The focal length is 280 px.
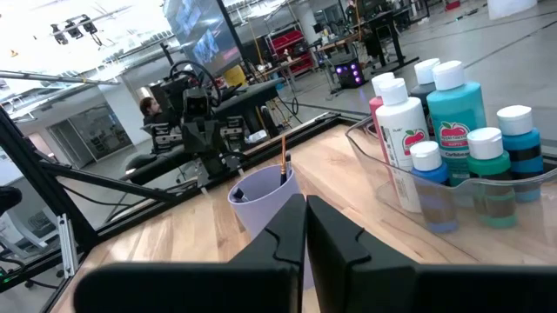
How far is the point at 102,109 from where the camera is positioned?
16.281 feet

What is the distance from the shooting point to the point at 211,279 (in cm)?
3.4

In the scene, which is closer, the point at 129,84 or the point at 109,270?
the point at 109,270

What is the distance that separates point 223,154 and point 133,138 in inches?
198.68

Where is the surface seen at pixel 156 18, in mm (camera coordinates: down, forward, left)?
(-2465, 4909, 2134)

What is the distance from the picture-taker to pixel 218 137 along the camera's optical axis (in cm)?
58.0

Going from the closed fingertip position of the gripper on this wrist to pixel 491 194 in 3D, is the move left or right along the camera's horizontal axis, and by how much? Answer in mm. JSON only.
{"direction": "right", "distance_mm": 179}

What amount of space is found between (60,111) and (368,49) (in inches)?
208.06

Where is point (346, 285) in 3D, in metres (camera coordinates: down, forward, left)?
(0.027, 0.061, -0.015)

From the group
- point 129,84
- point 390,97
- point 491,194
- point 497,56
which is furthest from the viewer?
point 129,84

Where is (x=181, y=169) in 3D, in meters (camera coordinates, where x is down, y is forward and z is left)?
(0.042, 1.078, 0.369)

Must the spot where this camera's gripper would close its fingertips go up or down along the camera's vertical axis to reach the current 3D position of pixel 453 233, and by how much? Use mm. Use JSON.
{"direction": "down", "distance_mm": 61}

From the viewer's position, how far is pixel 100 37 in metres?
4.74

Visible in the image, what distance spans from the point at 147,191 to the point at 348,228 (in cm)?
72.8

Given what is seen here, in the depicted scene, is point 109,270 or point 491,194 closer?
point 109,270

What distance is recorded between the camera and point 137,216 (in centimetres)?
73.0

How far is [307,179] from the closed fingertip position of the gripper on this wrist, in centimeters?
46.1

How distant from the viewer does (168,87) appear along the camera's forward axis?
0.60m

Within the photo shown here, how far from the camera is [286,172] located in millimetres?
313

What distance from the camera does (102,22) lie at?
15.397ft

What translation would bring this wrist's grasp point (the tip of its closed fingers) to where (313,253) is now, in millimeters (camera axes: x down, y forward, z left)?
(11, -20, -1)

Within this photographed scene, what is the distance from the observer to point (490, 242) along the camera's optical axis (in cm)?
27.9

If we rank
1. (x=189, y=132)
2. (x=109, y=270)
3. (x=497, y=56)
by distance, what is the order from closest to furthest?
1. (x=109, y=270)
2. (x=189, y=132)
3. (x=497, y=56)

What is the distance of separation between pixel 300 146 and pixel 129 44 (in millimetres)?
5284

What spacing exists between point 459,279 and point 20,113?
6192mm

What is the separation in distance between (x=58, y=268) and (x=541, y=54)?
4.11 metres

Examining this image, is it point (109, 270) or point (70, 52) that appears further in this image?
point (70, 52)
